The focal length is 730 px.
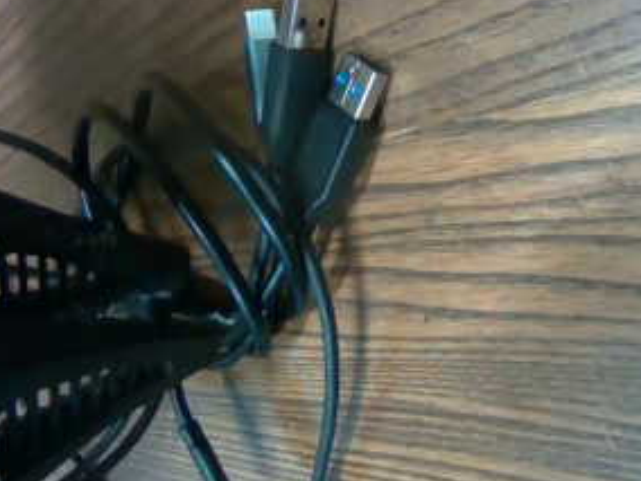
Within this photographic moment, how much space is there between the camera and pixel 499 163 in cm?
15.8

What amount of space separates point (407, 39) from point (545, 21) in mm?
34

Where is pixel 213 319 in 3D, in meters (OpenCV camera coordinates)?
(-0.031, 0.024, 0.223)

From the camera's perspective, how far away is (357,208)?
19.2 centimetres

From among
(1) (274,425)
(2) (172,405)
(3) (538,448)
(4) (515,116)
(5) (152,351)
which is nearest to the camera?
(4) (515,116)

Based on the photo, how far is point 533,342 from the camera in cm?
16.5

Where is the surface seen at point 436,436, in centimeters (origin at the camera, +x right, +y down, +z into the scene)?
(3.2, 5.4, 19.6)

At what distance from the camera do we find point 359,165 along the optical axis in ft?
0.60

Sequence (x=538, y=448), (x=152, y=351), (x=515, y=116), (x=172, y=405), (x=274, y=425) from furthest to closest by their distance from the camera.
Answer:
(x=172, y=405), (x=274, y=425), (x=152, y=351), (x=538, y=448), (x=515, y=116)

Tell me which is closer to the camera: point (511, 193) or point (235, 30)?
point (511, 193)

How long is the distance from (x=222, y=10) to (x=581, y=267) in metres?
0.12

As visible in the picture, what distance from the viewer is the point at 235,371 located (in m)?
0.25

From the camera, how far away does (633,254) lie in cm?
14.1

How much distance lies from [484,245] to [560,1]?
56 mm

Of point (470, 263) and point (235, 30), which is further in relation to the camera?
point (235, 30)

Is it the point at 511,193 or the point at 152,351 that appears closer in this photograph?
the point at 511,193

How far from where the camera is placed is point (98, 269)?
216 mm

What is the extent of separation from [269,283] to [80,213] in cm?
11.3

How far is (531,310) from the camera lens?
0.16 metres

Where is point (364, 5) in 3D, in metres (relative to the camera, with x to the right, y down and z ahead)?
(0.011, -0.054, 0.172)

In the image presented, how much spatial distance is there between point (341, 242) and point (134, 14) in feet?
0.32

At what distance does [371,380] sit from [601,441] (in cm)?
7.0

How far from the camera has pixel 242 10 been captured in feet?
0.66
